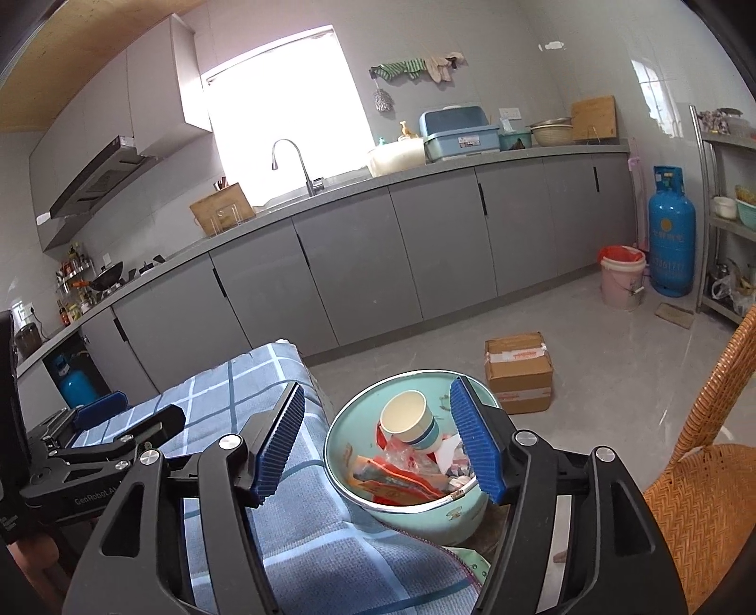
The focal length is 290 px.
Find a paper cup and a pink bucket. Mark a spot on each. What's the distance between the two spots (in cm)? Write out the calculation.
Paper cup: at (408, 419), depth ≈ 36.2 cm
Pink bucket: at (620, 276), depth ≈ 95.3 cm
Difference in the image plane ≈ 109.6 cm
Depth difference = 95.3 - 36.2 = 59.1 cm
Straight-line distance = √(difference in the image plane² + depth difference²) = √(109.6² + 59.1²) = 124.5 cm
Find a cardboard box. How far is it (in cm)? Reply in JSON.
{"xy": [518, 362], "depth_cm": 80.4}
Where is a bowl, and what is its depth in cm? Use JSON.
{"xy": [552, 135], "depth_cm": 113.1}
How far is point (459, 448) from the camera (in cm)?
35.8
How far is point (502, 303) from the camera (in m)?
1.397
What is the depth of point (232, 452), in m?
0.074
